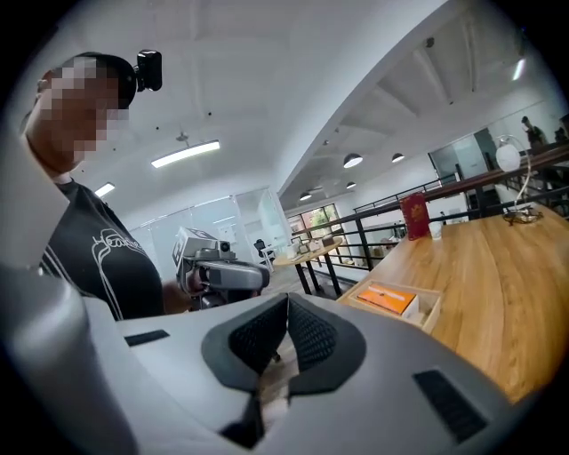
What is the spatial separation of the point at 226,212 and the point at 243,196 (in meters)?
0.64

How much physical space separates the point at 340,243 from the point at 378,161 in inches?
235.64

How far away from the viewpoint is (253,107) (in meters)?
2.19

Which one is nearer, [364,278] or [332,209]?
[364,278]

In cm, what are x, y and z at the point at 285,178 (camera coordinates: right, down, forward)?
(-0.6, -110.5, 291.7)

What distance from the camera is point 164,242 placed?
8.371 ft

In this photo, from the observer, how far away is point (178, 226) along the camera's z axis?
8.894 ft

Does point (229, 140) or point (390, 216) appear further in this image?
point (390, 216)

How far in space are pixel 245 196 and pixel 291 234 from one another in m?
1.58

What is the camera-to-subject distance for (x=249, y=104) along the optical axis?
2.09 m

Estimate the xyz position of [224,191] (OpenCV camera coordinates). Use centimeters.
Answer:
(-156.0, -90.5, 316.6)

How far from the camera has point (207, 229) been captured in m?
2.92

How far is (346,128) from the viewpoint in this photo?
352.9 cm

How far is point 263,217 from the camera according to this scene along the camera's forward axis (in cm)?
385.0

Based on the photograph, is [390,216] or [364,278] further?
[390,216]

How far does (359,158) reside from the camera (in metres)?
2.87

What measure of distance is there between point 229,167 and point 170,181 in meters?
1.63

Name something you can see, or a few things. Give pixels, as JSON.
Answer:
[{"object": "holder", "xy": [428, 311]}]
